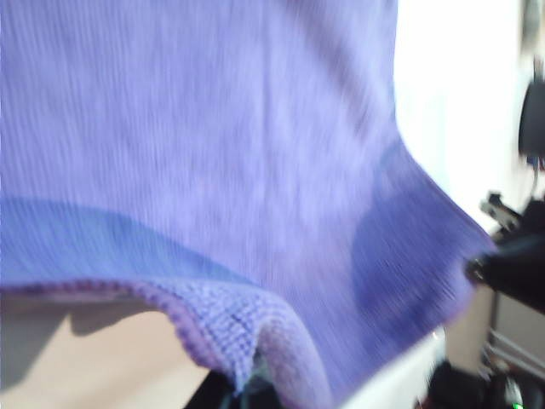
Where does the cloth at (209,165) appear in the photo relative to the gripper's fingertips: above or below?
Above.
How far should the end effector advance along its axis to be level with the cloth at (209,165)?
102 millimeters.
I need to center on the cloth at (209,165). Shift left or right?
Left.
